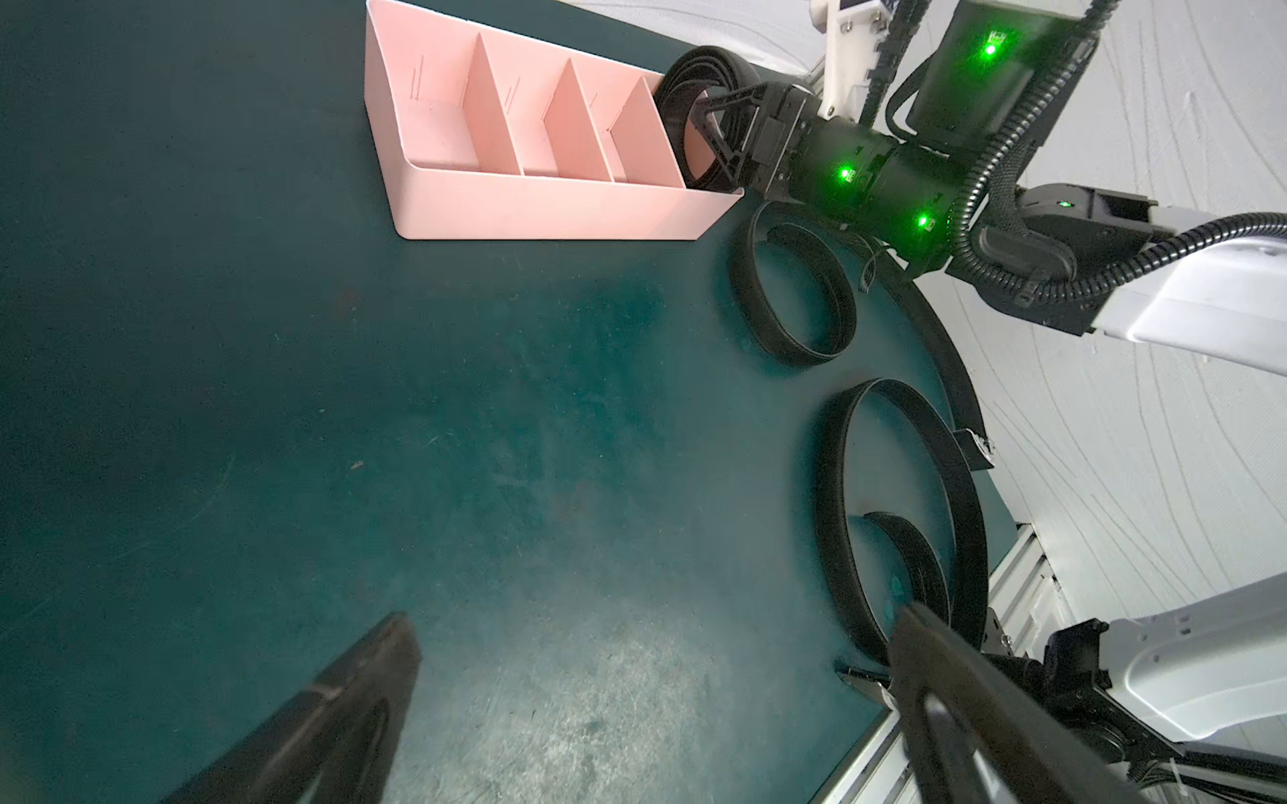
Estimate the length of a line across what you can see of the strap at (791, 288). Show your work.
Actual span ≈ 17.6 cm
Opposite edges: (754, 213), (828, 360)
Span in pixels = √((828 - 754)² + (360 - 213)²) = 165 px
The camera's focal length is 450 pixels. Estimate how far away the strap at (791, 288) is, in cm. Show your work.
Distance from the camera = focal length · actual span / span in pixels = 450 · 17.6 / 165 = 48.0 cm
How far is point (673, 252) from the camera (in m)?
0.439
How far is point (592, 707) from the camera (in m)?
0.279
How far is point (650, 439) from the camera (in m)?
0.361
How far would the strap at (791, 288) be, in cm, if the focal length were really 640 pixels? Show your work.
Distance from the camera = focal length · actual span / span in pixels = 640 · 17.6 / 165 = 68.3 cm
